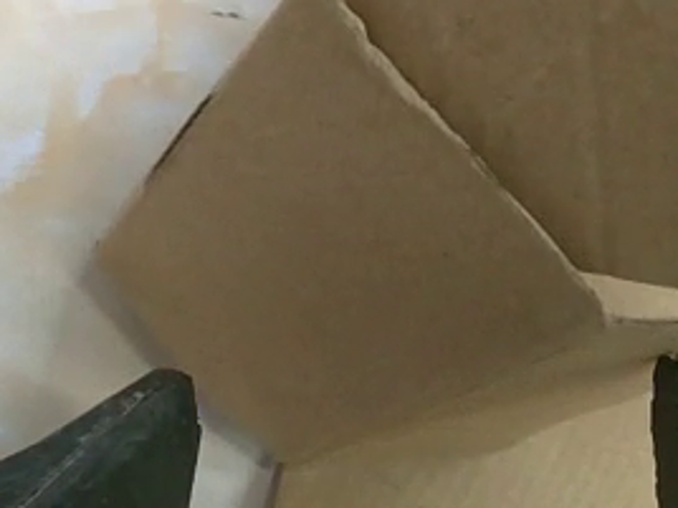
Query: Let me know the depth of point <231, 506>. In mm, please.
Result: 186 mm
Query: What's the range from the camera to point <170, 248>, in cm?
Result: 16.3 cm
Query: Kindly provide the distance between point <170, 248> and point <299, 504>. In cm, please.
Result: 5.9 cm
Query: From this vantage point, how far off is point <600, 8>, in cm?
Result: 9.6 cm
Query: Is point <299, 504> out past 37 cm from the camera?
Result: no
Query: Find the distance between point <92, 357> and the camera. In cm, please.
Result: 18.8 cm
